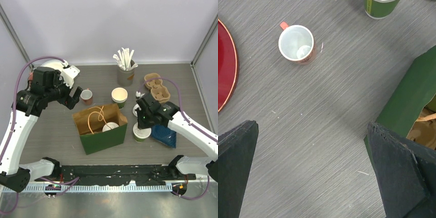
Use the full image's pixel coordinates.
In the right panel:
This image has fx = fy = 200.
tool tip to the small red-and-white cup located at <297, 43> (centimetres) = 32.3
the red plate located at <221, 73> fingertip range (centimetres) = 42.2
